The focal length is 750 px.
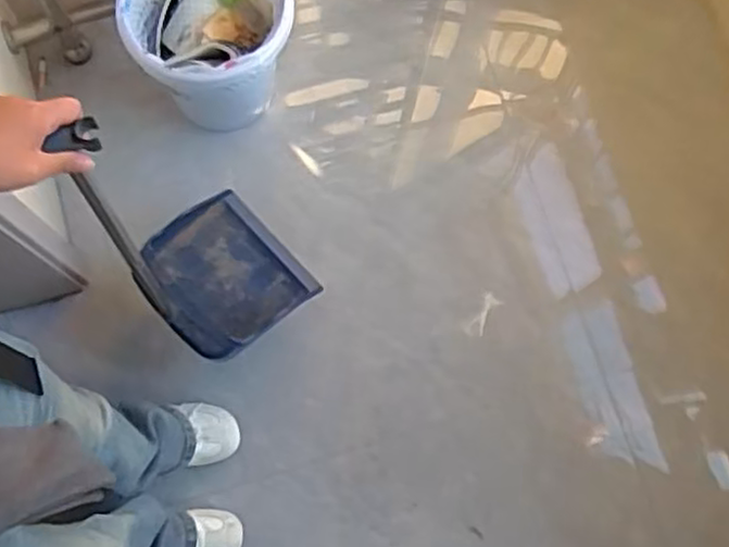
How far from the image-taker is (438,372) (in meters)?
1.31

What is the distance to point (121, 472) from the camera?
1027mm

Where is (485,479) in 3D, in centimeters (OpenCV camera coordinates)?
(19.9, 34.5, 126.9)

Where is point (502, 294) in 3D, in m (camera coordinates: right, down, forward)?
(0.238, 0.037, 1.329)

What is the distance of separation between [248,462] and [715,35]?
1183 mm

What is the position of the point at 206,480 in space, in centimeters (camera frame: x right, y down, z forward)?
(-26.7, 34.9, 125.2)

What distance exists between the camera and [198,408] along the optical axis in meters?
1.25

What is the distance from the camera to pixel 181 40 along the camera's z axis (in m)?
1.28

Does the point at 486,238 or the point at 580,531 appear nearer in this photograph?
the point at 580,531

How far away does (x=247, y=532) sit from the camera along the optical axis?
124.5 centimetres

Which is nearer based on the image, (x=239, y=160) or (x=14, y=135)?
(x=14, y=135)

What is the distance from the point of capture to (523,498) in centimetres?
125.6

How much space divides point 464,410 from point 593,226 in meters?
1.24

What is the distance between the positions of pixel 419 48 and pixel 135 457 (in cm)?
116.5

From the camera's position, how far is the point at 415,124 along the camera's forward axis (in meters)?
2.37

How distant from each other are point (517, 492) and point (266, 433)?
43.2 cm

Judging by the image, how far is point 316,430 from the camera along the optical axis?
129.6 cm

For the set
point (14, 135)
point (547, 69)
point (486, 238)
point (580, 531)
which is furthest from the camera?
point (547, 69)

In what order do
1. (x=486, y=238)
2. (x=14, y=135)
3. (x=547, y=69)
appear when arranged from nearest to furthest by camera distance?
(x=14, y=135) → (x=486, y=238) → (x=547, y=69)

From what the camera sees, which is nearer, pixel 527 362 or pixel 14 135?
pixel 14 135

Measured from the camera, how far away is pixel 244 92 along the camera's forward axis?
1.36 meters

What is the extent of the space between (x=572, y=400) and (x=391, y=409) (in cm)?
30.4

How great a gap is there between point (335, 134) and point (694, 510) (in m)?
1.34
